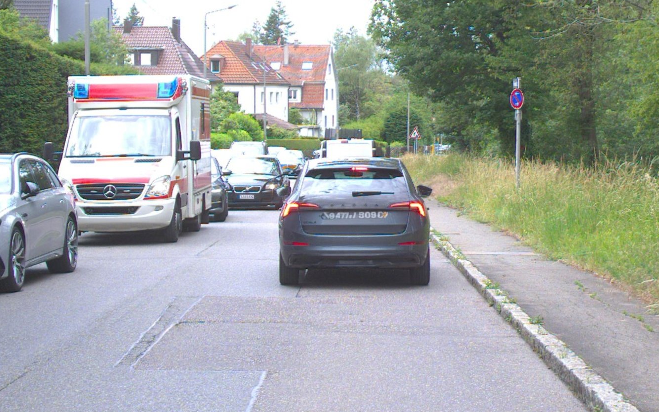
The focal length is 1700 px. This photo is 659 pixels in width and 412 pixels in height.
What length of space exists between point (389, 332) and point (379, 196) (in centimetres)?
400

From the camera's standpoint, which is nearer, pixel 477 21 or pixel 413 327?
pixel 413 327

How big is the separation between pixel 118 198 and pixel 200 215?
2.55 m

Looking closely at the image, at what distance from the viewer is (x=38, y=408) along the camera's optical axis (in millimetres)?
10087

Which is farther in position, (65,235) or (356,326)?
(65,235)

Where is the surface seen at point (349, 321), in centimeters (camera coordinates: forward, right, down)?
(1554, 19, 104)

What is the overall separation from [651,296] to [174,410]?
7230 mm

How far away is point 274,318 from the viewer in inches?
615

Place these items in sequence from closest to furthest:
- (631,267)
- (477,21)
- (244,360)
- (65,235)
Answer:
(244,360), (631,267), (65,235), (477,21)

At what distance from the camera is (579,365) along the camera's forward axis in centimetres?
1149

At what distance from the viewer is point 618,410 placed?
953 cm

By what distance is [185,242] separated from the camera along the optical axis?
1096 inches

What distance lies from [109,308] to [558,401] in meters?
6.74

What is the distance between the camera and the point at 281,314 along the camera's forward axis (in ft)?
52.4

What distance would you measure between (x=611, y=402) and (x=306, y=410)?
1.81 meters

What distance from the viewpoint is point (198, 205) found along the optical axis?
29.2 m

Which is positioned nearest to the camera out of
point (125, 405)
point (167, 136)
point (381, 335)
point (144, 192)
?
point (125, 405)

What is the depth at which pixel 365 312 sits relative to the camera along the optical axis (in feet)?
53.4

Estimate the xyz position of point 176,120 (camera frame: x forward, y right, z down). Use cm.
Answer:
(2942, -264, -147)

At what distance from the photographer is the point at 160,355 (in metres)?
12.7

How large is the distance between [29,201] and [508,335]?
670cm

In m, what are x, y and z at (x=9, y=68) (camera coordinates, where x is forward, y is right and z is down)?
(41.18, -7.74, -3.31)

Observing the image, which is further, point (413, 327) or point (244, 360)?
point (413, 327)
